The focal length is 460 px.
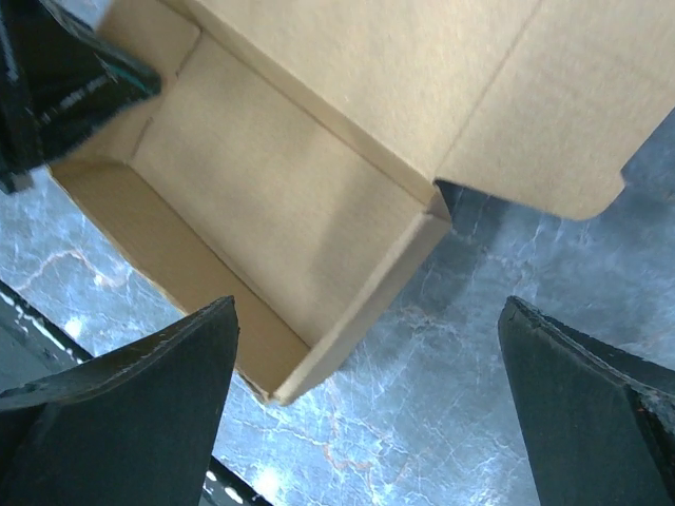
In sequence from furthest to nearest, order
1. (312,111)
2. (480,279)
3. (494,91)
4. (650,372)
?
(312,111) > (480,279) > (494,91) > (650,372)

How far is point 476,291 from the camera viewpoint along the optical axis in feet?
0.627

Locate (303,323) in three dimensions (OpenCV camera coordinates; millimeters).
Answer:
(-16, 34, 223)

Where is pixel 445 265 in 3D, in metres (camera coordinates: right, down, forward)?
(0.048, 0.005, 0.197)

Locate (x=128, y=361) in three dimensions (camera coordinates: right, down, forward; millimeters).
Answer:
(-42, 22, 94)

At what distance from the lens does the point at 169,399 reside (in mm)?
101

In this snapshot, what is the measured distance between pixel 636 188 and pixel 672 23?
0.070 meters

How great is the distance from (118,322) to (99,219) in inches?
2.97

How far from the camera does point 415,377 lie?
0.201 metres

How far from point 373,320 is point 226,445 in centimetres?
11.4

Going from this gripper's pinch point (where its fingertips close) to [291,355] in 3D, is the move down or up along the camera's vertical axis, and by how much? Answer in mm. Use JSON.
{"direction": "down", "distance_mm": 30}

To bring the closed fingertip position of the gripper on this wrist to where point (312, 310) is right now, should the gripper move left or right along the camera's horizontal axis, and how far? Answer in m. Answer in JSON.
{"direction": "left", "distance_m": 0.021}

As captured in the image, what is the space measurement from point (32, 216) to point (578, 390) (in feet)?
1.113

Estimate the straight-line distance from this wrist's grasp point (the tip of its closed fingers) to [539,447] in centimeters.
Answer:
6.5

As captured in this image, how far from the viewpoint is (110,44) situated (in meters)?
0.220

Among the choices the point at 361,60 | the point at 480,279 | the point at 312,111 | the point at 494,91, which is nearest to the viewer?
the point at 494,91

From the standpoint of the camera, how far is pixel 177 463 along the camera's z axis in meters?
0.105

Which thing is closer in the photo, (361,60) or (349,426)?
(361,60)

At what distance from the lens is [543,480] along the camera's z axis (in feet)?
0.351

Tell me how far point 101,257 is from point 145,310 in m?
0.047

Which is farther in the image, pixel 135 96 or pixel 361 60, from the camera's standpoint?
pixel 135 96

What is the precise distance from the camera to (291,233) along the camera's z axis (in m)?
0.228

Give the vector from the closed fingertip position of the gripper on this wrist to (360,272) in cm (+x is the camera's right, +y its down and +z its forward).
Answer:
(0.1, -0.8, 6.2)

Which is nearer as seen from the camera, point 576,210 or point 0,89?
point 576,210

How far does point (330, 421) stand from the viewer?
0.714 feet

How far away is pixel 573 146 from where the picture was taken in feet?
0.428

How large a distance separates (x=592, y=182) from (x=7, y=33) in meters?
0.197
